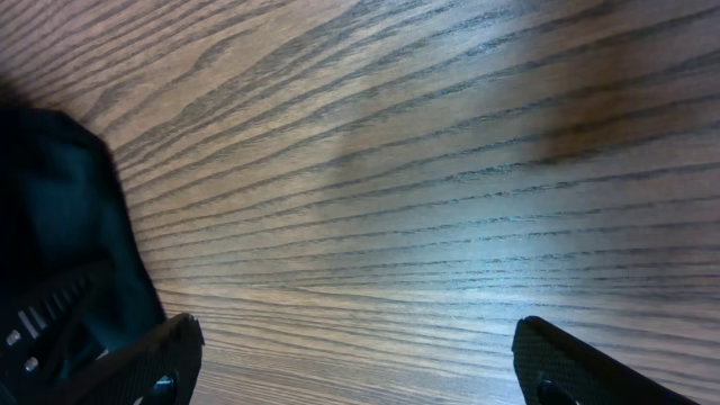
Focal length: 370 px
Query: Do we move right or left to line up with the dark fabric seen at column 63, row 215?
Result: left
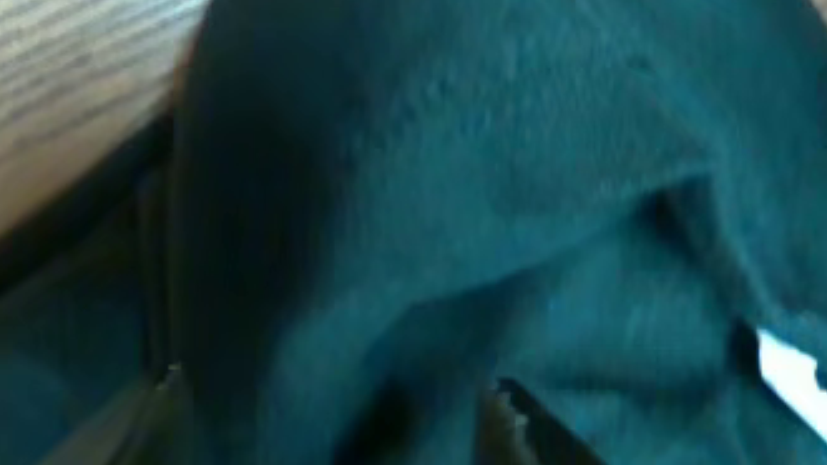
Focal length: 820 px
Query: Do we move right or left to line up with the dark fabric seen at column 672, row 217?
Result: right
